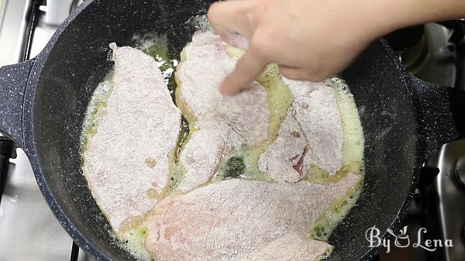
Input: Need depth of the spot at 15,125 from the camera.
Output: around 545mm
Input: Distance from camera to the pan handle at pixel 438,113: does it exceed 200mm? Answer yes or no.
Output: yes
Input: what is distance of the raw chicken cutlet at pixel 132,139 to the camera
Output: around 613mm
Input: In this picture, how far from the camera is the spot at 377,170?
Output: around 615mm
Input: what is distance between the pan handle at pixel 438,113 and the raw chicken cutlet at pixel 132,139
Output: around 239mm
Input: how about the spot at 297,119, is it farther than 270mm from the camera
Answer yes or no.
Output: yes
